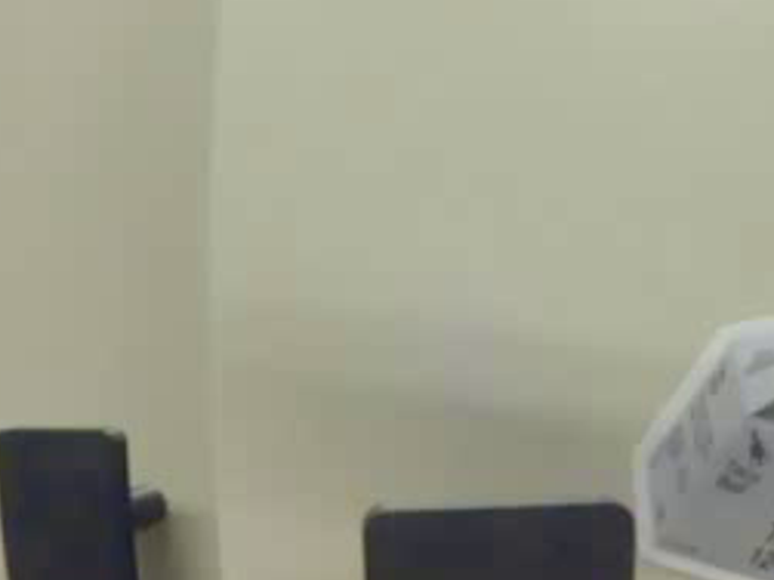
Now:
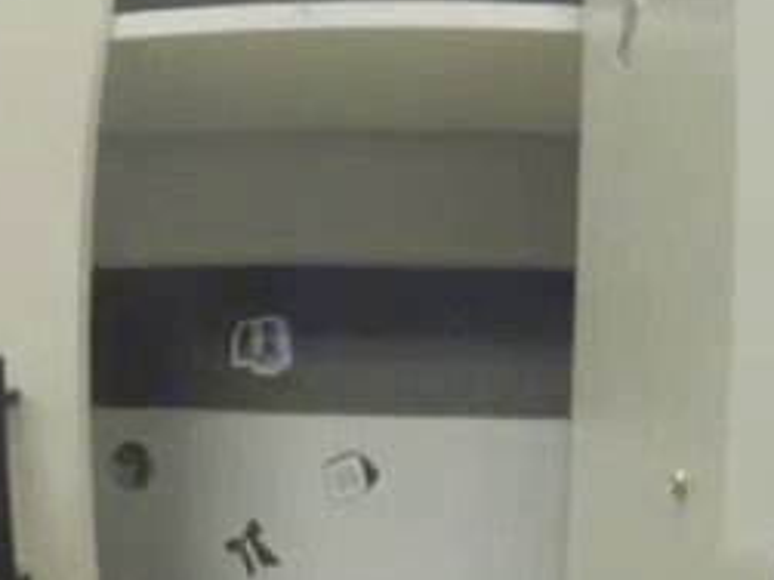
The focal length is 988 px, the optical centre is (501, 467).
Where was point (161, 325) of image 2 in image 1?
hidden
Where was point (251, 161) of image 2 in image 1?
hidden
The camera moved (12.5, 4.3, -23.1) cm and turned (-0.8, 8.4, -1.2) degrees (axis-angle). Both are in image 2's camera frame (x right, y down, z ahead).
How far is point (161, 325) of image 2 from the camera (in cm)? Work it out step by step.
Same point in image 1: hidden, so can't triangulate
Depth by eye ≈ 78.7 cm
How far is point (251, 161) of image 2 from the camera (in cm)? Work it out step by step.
Same point in image 1: hidden, so can't triangulate
Depth by eye ≈ 75.0 cm
